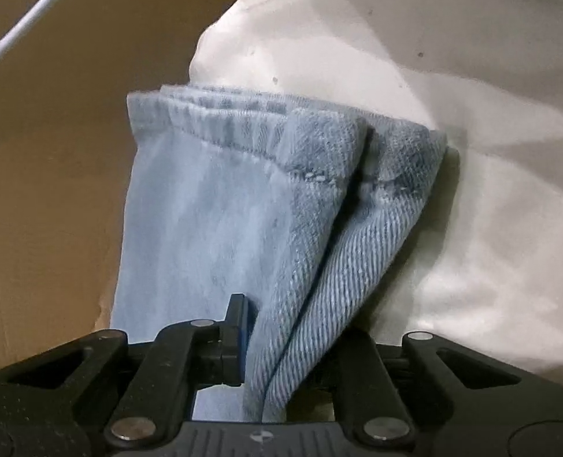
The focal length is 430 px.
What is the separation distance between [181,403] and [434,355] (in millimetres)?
52

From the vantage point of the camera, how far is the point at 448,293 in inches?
3.84

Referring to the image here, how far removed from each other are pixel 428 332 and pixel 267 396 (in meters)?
0.043

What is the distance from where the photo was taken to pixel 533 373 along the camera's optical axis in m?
0.079

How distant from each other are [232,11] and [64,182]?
19.2 cm

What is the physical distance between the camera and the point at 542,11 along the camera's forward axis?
0.252ft

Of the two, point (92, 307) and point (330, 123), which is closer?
point (330, 123)

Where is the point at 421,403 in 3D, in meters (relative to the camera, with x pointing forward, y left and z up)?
(0.077, -0.027, -0.035)

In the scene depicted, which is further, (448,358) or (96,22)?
(96,22)

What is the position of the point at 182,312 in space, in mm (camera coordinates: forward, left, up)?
(179, 42, -36)

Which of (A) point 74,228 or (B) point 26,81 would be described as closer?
(B) point 26,81

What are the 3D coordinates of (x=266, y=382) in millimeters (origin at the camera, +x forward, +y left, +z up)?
(100, 3, -38)

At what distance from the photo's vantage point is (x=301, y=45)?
0.467ft

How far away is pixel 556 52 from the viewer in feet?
0.247

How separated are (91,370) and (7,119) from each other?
0.231 metres

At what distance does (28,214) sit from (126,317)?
16.4cm

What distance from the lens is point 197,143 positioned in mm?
180

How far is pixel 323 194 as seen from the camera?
0.299ft

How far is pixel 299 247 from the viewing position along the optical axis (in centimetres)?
9.4

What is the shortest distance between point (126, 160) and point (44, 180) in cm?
6.8

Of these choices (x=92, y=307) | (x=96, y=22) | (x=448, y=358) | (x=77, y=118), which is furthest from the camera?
(x=92, y=307)

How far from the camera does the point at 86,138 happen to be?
0.871 feet

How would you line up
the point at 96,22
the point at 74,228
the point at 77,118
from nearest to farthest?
the point at 96,22 < the point at 77,118 < the point at 74,228
